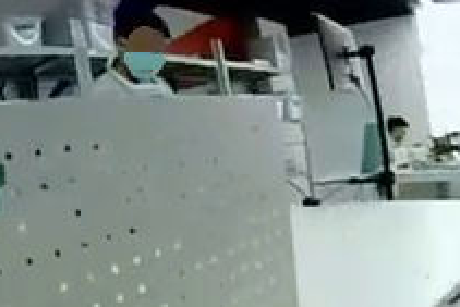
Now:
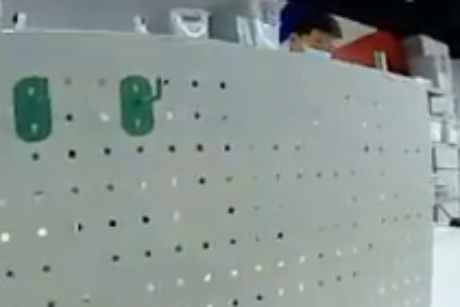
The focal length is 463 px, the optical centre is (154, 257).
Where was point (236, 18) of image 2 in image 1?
[69, 21]
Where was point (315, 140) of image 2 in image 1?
[167, 184]
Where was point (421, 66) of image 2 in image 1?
[259, 47]
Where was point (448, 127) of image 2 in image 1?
[289, 104]
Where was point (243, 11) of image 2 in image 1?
[76, 13]
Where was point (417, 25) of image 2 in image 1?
[253, 8]
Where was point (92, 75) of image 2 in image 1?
out of view
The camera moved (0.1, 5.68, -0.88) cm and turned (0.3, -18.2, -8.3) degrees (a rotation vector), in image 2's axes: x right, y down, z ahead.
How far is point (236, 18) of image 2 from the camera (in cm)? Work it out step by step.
Match in image 1: (69, 21)
Lens distortion: too large to triangulate
Estimated depth ≈ 263.7 cm
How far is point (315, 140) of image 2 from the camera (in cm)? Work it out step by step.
Match in image 1: (167, 184)
Lens distortion: too large to triangulate
Estimated depth ≈ 40.2 cm
